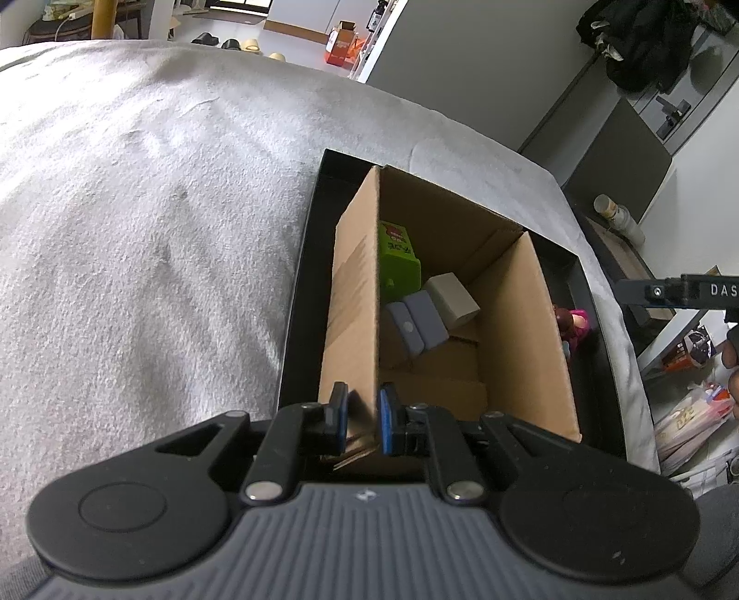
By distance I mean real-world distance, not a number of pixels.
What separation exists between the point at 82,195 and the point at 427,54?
1550 mm

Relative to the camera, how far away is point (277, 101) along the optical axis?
1.483ft

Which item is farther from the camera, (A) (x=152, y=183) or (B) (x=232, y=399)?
(A) (x=152, y=183)

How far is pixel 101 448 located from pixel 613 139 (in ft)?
3.900

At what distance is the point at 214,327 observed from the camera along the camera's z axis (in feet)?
0.762

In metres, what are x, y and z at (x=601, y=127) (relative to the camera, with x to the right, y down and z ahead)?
(0.657, -0.507, 0.696)

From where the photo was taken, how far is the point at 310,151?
1.290 ft

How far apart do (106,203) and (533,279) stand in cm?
38.8

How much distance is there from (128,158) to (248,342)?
10.23 inches

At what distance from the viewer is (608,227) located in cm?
85.5

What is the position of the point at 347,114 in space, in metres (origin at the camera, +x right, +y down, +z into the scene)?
(-0.031, -0.321, 0.504)

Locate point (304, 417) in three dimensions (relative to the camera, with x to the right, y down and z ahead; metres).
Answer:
(-0.017, 0.031, 0.092)

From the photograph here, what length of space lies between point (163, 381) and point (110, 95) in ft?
1.528

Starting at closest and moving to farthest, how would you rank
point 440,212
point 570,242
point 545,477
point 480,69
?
point 545,477 → point 440,212 → point 570,242 → point 480,69

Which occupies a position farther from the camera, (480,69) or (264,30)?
(264,30)

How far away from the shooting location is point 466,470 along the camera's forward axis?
0.065m

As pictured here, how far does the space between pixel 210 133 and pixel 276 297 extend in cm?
25.6

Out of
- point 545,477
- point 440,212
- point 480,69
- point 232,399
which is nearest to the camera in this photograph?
point 545,477

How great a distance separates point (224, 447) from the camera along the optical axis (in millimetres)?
71

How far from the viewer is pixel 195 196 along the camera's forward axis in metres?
0.285

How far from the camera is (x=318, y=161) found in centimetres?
38.4

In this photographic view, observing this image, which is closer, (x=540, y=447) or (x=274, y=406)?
(x=540, y=447)

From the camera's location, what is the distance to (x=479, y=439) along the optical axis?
0.087 metres
